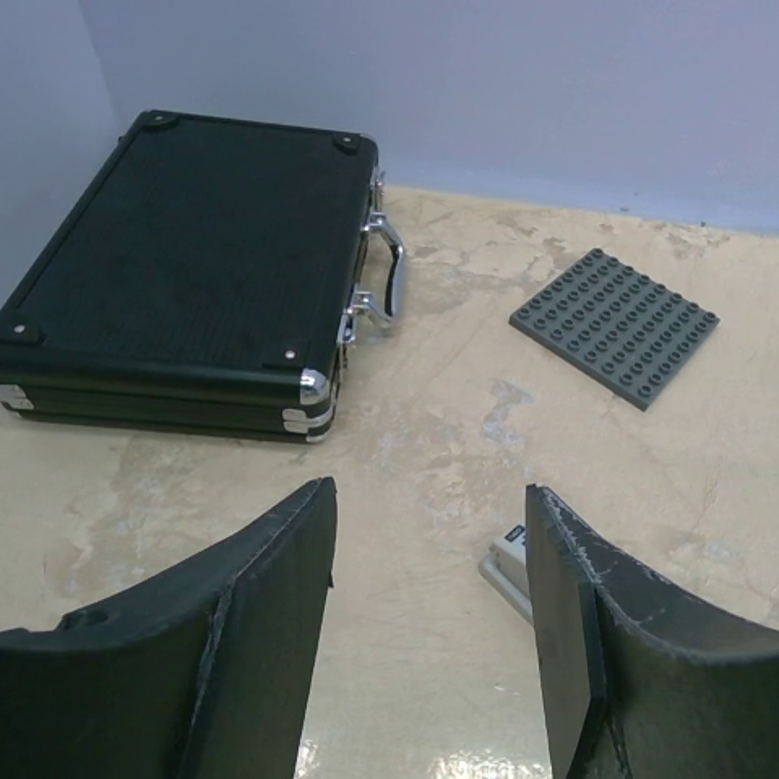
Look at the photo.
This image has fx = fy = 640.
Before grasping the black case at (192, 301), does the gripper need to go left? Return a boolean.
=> true
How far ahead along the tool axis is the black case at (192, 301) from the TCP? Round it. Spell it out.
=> twenty-three centimetres
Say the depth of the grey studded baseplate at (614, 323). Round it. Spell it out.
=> fifty-one centimetres
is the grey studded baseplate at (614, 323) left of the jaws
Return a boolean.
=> false
